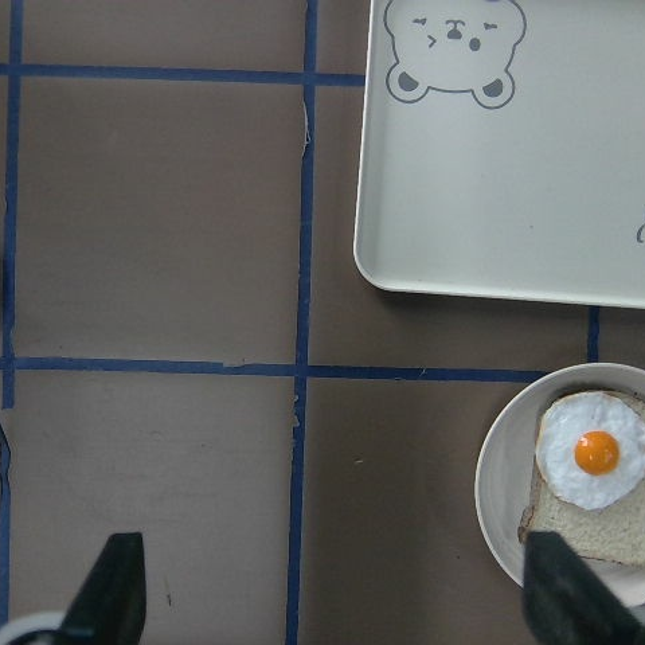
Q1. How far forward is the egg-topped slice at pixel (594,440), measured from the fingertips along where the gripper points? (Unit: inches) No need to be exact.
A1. 12 in

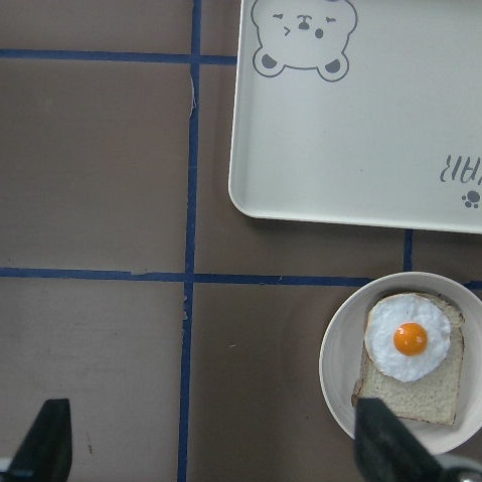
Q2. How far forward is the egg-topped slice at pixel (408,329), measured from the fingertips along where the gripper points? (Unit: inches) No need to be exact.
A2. 12 in

